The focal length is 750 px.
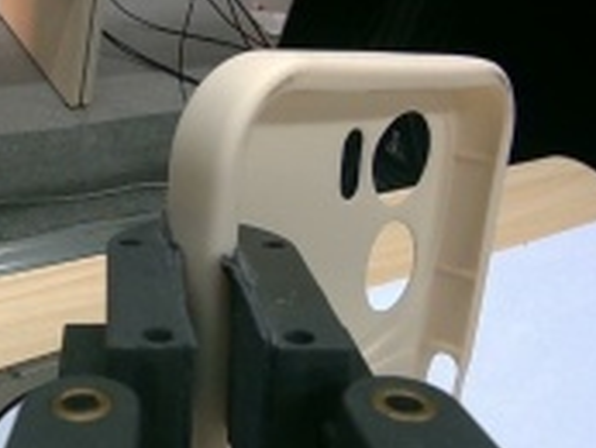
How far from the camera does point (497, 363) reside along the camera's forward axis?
0.472m

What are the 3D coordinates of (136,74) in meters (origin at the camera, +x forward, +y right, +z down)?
(1.993, -0.438, -0.408)

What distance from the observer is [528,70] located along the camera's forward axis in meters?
1.398

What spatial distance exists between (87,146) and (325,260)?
1.585 meters

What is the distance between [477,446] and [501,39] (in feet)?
4.738

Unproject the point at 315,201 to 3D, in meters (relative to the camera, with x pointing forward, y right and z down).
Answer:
(0.173, 0.003, -0.005)

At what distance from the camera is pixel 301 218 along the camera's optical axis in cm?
17.1

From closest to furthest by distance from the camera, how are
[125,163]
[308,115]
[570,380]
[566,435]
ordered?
[308,115]
[566,435]
[570,380]
[125,163]

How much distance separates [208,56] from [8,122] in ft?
2.219

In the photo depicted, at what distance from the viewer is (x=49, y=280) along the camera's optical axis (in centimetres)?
44.2

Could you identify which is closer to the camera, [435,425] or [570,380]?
[435,425]

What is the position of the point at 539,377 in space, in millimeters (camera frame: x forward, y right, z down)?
(473, 136, 90)

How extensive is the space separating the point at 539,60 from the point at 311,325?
1383 millimetres

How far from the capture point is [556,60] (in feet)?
4.442

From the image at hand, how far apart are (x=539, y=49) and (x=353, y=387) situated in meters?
1.391

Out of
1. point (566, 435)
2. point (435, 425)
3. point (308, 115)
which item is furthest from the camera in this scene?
point (566, 435)

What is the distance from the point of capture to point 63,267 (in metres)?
0.455

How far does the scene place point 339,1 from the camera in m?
1.551

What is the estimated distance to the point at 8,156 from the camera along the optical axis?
61.79 inches

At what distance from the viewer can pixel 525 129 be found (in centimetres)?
142.0

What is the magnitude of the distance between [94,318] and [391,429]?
0.380 metres

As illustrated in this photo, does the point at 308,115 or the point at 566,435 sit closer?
the point at 308,115
